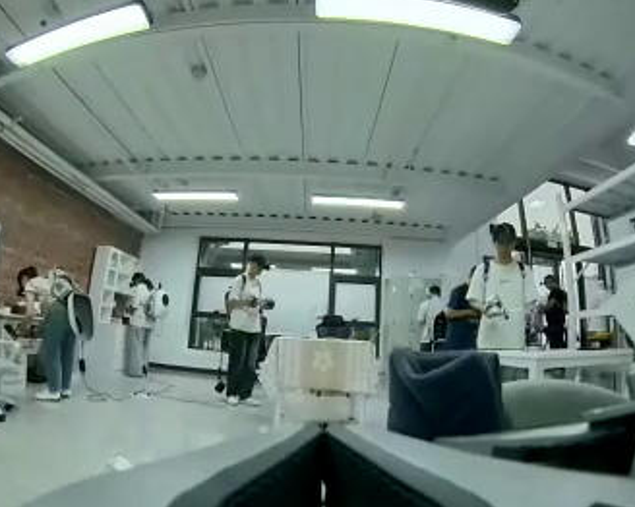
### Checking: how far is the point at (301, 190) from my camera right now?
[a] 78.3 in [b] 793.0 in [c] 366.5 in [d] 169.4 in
[d] 169.4 in

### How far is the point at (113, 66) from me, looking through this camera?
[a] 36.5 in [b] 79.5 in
[b] 79.5 in

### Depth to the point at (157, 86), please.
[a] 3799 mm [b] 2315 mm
[b] 2315 mm

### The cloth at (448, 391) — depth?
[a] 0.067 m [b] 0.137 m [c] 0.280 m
[b] 0.137 m

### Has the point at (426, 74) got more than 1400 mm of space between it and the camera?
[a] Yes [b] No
[a] Yes

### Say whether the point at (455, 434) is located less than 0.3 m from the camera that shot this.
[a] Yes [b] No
[a] Yes

